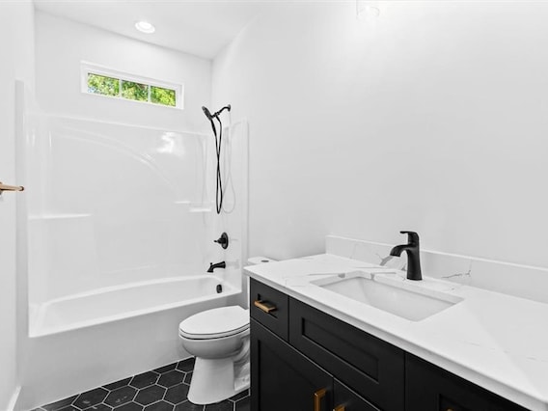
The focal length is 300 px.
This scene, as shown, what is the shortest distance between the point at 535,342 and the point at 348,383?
0.46 m

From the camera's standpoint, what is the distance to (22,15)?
188cm

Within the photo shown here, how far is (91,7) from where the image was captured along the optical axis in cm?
232

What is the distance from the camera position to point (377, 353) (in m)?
0.78

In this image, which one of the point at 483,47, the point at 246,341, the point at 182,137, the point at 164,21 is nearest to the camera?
the point at 483,47

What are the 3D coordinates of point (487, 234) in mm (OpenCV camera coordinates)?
(751, 103, 1077)

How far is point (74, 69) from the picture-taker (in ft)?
8.25

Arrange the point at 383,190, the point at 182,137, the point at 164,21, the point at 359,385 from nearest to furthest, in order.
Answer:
the point at 359,385, the point at 383,190, the point at 164,21, the point at 182,137

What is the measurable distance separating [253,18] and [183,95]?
1018 mm

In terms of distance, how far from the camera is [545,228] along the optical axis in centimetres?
94

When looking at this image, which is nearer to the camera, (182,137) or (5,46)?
(5,46)

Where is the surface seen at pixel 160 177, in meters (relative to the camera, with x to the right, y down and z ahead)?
(-1.09, -0.27, 2.90)

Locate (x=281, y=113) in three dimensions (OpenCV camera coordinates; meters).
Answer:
(0.05, -0.63, 2.09)

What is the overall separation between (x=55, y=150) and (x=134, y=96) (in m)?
0.82

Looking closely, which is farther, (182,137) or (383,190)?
(182,137)

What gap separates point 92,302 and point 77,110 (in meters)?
1.61

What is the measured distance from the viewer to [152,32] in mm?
2634

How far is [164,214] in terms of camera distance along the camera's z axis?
115 inches

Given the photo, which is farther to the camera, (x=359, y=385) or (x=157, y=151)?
(x=157, y=151)

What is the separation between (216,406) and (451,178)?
1.74 m

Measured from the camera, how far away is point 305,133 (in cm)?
189

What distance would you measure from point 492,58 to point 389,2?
59 centimetres

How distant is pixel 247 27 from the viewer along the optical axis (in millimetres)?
2525
